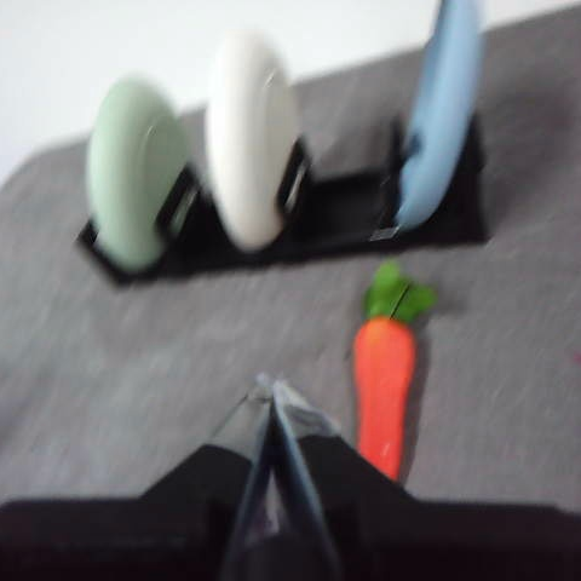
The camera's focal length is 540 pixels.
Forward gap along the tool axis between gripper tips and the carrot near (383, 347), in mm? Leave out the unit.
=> 221
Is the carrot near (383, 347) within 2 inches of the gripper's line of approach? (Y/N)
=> N
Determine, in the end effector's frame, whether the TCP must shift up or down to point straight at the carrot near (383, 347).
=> down
